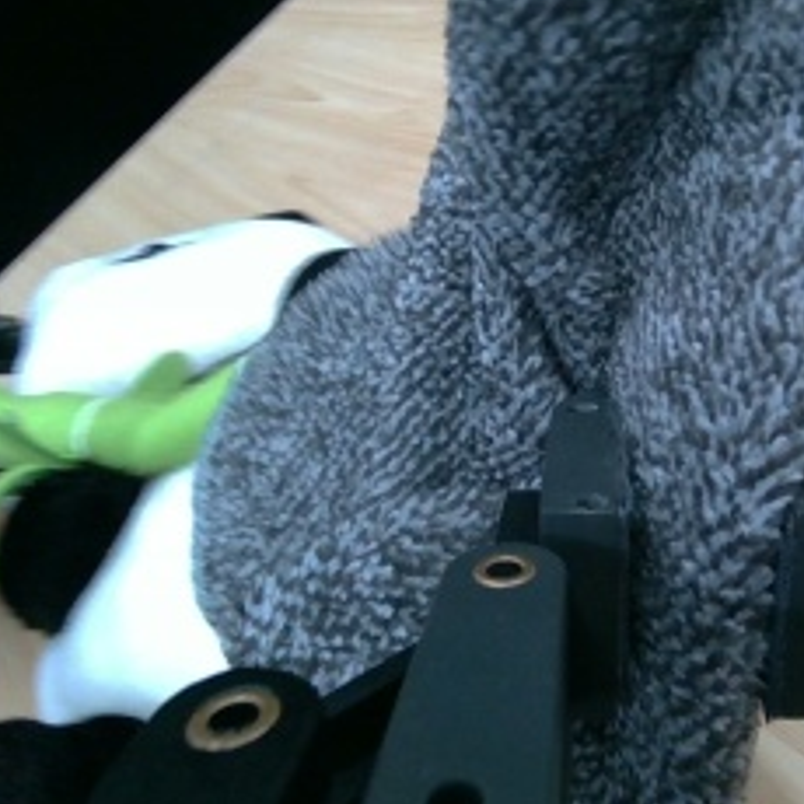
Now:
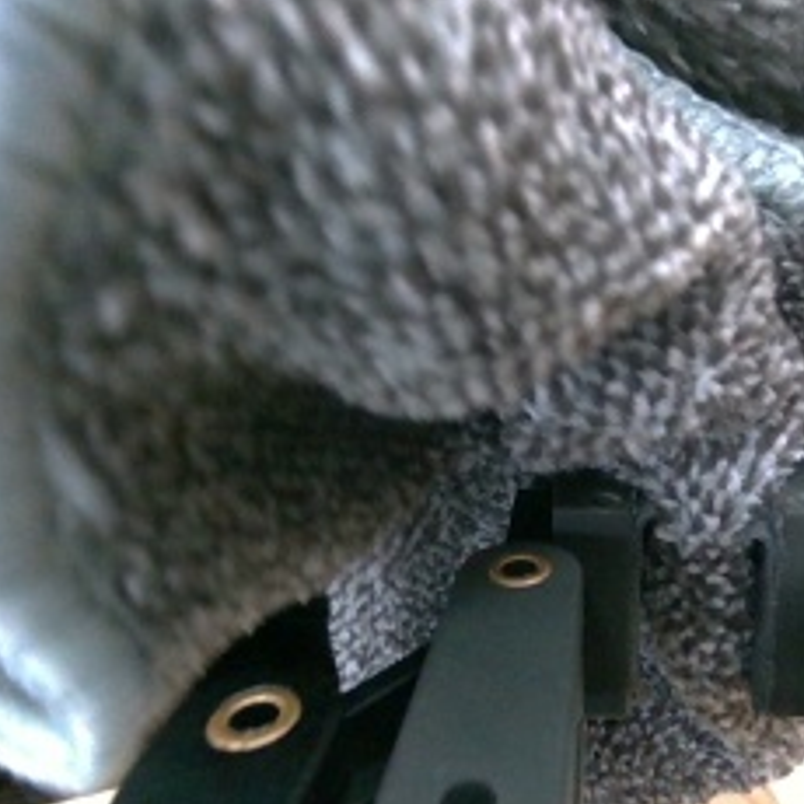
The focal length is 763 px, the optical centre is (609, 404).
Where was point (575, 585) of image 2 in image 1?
on the gripper
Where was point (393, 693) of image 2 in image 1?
on the gripper
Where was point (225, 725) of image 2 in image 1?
on the gripper
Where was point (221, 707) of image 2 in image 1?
on the gripper
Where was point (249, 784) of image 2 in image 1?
on the gripper
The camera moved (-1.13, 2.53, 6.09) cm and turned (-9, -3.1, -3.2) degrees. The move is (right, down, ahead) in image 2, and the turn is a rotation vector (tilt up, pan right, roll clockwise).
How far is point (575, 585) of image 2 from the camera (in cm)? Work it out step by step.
Match in image 1: it moves with the camera, so can't triangulate
Depth by eye: about 6.9 cm
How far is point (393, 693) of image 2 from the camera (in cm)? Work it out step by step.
Match in image 1: it moves with the camera, so can't triangulate
Depth by eye: about 6.4 cm
